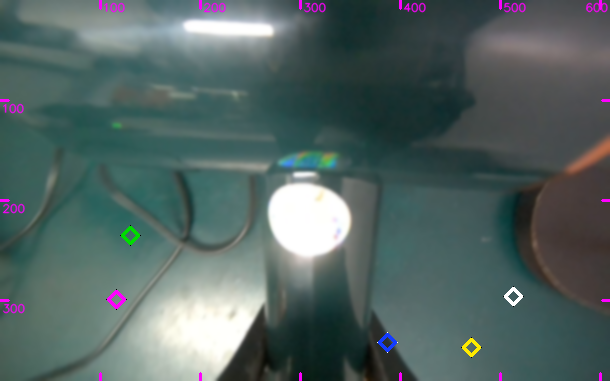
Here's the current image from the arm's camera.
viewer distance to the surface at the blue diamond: 68 millimetres
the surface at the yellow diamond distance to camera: 207 millimetres
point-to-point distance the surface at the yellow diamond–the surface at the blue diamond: 215 millimetres
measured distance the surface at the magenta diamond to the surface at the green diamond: 59 millimetres
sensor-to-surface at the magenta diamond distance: 214 millimetres
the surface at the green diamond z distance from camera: 219 millimetres
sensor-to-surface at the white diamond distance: 211 millimetres
